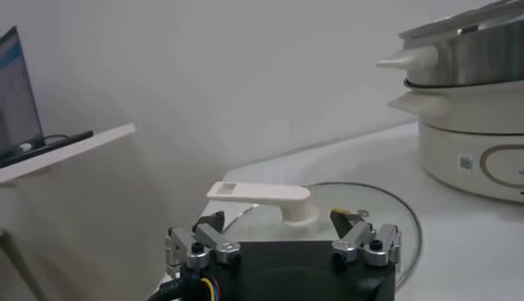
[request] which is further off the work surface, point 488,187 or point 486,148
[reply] Point 486,148.
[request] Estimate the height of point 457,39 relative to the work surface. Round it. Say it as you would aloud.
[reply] Twenty centimetres.
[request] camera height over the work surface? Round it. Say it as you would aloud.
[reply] Twenty-three centimetres.
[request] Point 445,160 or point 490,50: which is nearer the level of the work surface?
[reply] Point 445,160.
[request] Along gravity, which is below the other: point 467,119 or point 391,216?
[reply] Point 391,216.
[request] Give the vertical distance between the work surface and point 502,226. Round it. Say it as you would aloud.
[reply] Zero centimetres.
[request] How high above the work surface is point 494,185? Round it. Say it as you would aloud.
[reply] Three centimetres.
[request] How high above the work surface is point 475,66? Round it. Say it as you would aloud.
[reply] Seventeen centimetres.
